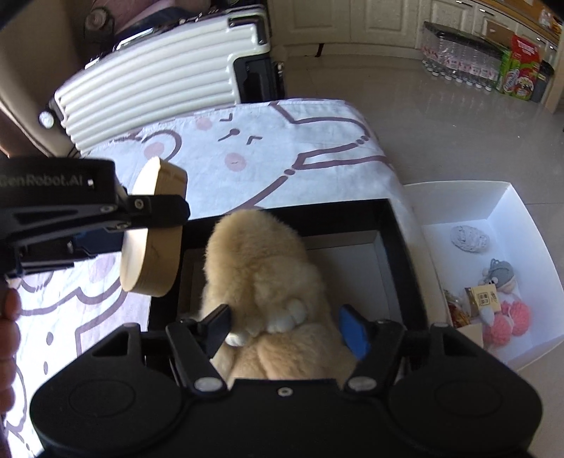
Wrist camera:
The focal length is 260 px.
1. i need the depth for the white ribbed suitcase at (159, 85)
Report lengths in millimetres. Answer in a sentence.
Relative to the camera, the white ribbed suitcase at (159, 85) sits at a depth of 378 mm.
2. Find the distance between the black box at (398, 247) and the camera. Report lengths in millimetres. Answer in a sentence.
The distance between the lens and the black box at (398, 247) is 195 mm.
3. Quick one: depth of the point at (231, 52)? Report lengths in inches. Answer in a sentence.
From where the picture was taken, the point at (231, 52) is about 13.8 in away.
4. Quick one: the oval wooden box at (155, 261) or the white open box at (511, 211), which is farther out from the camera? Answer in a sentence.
In this photo, of the white open box at (511, 211) and the oval wooden box at (155, 261), the more distant one is the white open box.
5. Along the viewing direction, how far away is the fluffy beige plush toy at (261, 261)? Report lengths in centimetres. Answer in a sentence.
The fluffy beige plush toy at (261, 261) lies at roughly 17.7 cm from the camera.
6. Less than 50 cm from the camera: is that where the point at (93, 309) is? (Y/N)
Y
